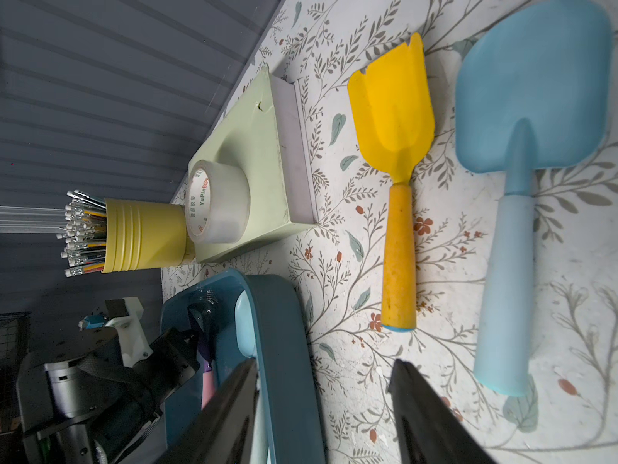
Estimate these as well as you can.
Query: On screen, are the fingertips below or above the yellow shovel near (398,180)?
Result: In the 2D image, the fingertips are below the yellow shovel near (398,180).
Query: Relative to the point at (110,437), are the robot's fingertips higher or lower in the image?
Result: The robot's fingertips are higher in the image.
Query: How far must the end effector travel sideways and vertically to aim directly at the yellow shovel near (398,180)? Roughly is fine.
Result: 6 centimeters right and 3 centimeters up in the end effector's frame.
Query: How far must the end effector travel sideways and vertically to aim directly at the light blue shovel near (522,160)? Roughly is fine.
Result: 11 centimeters right and 5 centimeters up in the end effector's frame.
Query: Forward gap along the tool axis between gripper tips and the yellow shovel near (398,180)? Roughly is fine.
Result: Roughly 14 centimeters ahead of the tips.
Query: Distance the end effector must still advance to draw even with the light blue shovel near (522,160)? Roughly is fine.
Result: Something like 9 centimeters.
